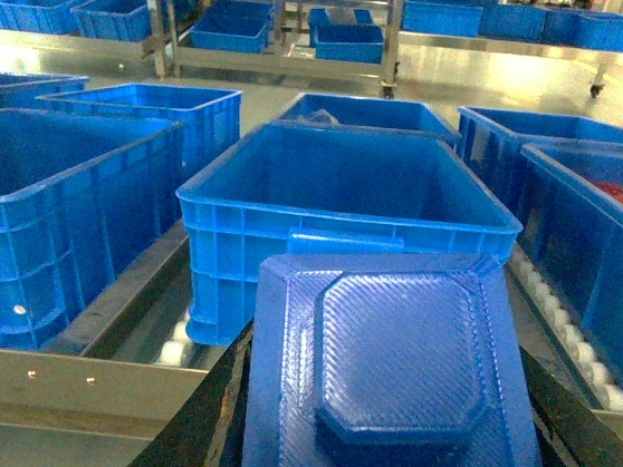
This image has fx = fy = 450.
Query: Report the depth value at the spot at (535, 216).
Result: 70.9 centimetres
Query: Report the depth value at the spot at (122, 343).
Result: 49.5 centimetres
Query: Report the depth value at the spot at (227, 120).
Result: 113.4 centimetres
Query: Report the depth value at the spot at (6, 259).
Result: 40.7 centimetres
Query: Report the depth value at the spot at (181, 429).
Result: 6.4 centimetres
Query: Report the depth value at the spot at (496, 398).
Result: 6.7 centimetres
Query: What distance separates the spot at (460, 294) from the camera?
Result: 6.7 centimetres
